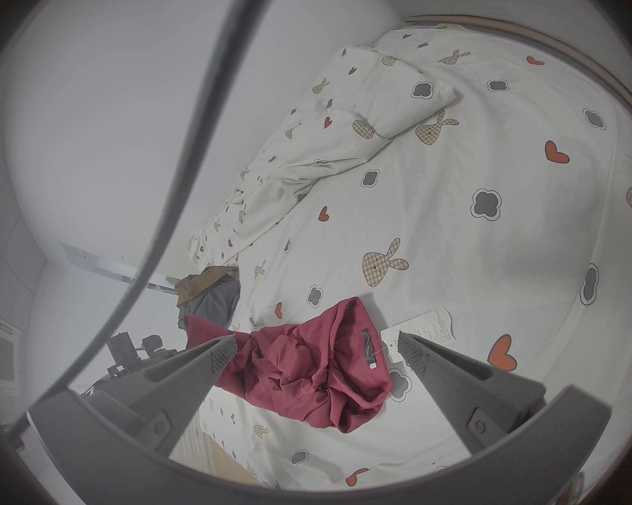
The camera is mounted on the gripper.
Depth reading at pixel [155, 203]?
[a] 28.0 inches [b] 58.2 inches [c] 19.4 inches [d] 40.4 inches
d
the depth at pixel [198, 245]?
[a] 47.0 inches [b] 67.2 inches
a
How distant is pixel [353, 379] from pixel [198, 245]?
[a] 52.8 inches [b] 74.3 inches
a
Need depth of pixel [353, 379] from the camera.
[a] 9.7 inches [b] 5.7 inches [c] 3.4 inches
a
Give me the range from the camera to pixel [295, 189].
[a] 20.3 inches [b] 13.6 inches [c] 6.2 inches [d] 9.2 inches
a
